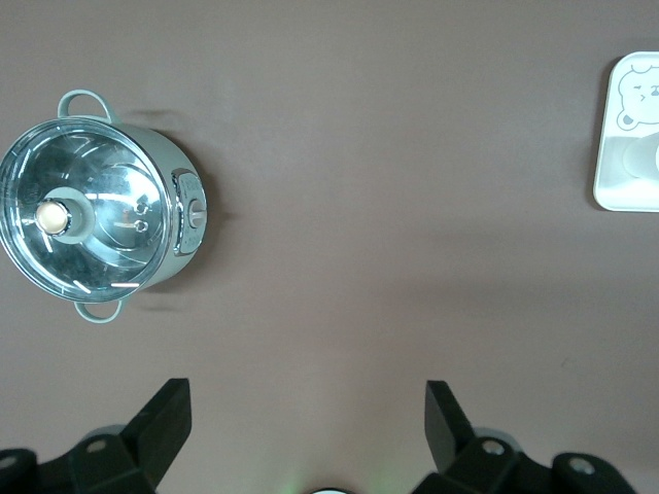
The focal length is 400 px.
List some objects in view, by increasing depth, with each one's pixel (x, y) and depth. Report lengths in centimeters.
white electric cooking pot: [99, 210]; 56.8 cm
white bear tray: [627, 173]; 57.9 cm

